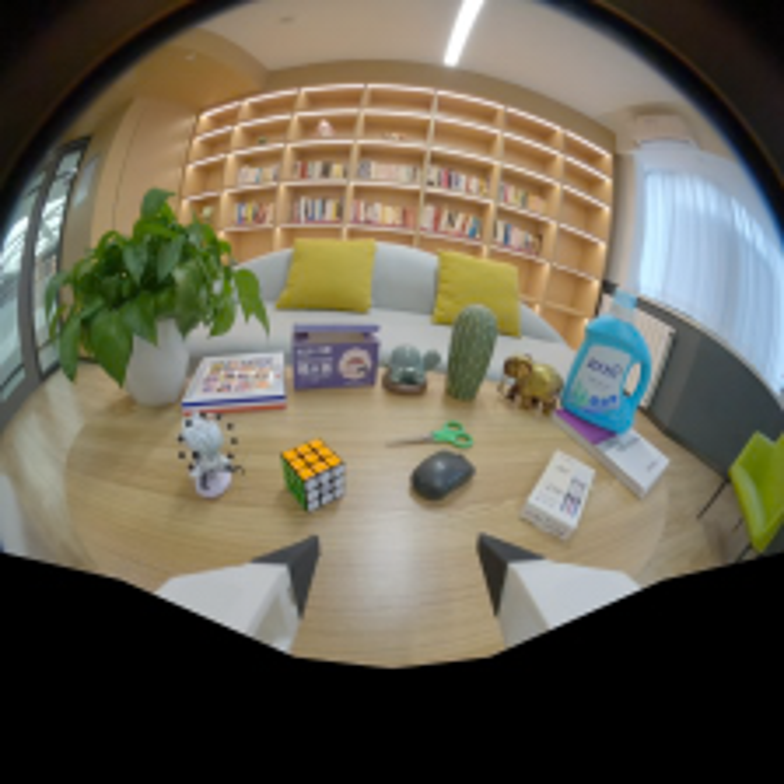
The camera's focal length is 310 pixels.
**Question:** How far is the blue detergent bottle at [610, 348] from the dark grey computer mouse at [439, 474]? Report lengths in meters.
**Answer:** Looks like 0.41 m.

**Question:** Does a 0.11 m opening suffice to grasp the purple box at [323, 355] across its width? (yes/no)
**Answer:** No.

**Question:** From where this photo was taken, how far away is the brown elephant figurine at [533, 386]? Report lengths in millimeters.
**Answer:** The camera is 552 mm from the brown elephant figurine at [533, 386].

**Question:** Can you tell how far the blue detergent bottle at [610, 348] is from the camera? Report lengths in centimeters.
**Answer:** 46 cm.

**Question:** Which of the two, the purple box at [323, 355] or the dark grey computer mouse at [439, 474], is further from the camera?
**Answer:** I'd go with the purple box.

